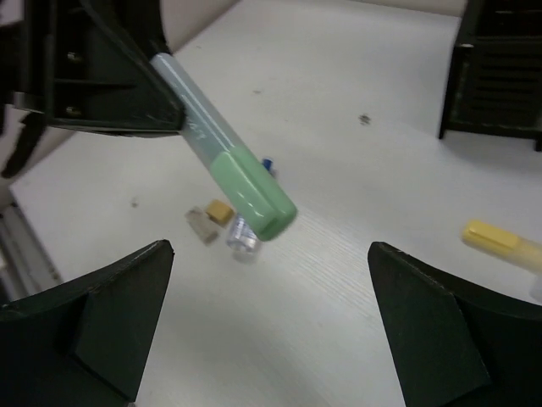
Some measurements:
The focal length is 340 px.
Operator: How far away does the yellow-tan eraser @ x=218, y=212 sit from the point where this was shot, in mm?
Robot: 430
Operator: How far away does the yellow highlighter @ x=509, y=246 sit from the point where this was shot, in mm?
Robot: 304
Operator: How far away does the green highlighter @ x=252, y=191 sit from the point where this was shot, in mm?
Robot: 144
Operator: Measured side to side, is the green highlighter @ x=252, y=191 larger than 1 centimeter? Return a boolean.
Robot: True
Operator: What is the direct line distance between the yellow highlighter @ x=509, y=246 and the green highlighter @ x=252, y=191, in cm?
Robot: 28.3
